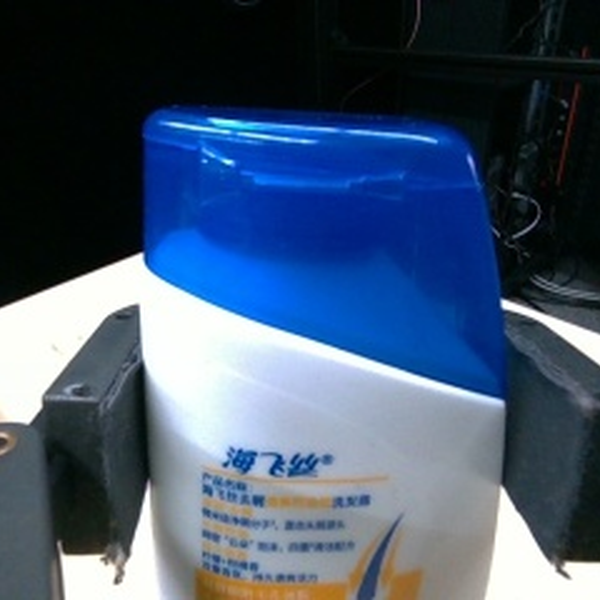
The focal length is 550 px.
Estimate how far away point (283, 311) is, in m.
0.07
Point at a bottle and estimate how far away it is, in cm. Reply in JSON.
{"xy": [321, 331], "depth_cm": 7.1}
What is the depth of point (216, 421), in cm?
7.4
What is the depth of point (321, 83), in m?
1.31
